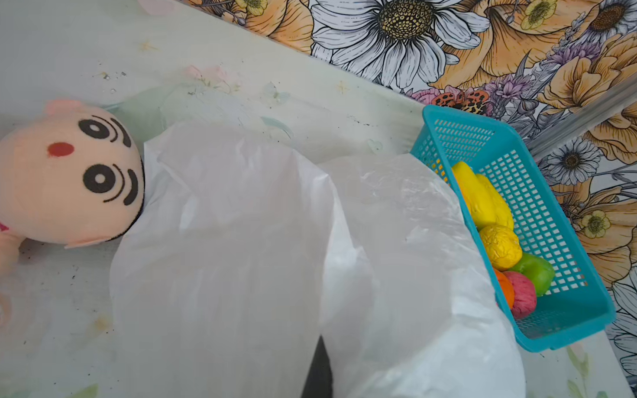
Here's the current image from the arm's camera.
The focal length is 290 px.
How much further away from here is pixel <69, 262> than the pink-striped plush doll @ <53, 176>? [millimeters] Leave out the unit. 49
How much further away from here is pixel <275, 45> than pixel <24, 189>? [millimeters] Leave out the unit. 330
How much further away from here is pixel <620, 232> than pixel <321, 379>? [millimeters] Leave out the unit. 537
